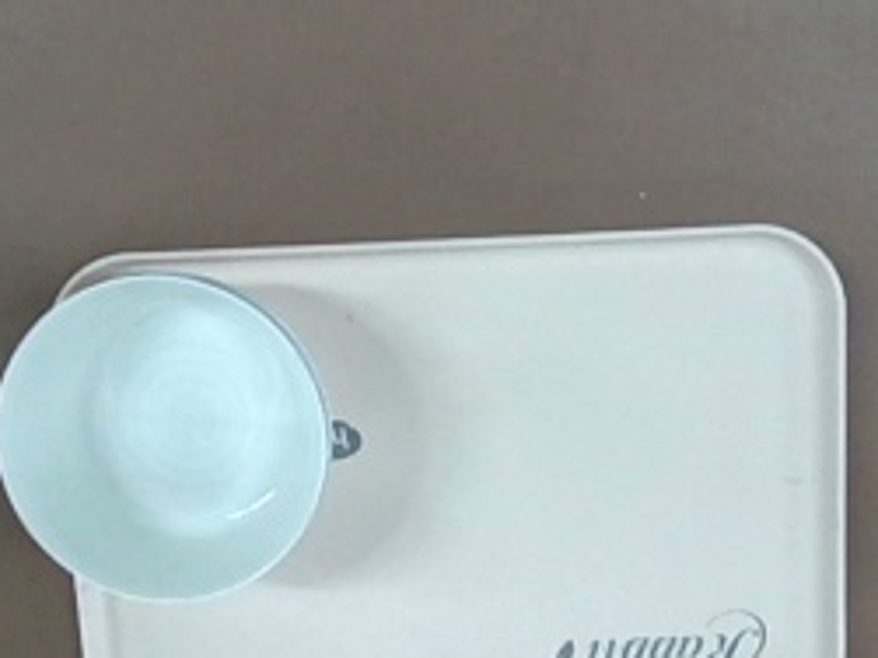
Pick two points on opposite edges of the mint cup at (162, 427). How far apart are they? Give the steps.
Real size ≈ 12.0 cm
Endpoints: (162, 274), (162, 600)
Apparent size = 600 - 274 = 326 px
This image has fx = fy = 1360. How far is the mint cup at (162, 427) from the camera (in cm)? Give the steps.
Distance from the camera = focal length · real size / apparent size = 1360 · 12.0 / 326 = 50.1 cm
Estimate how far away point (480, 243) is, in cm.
52.1
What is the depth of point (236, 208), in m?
0.52
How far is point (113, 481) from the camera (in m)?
0.52
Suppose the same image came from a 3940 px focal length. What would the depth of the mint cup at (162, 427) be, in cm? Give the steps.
Distance from the camera = focal length · real size / apparent size = 3940 · 12.0 / 326 = 145.0 cm
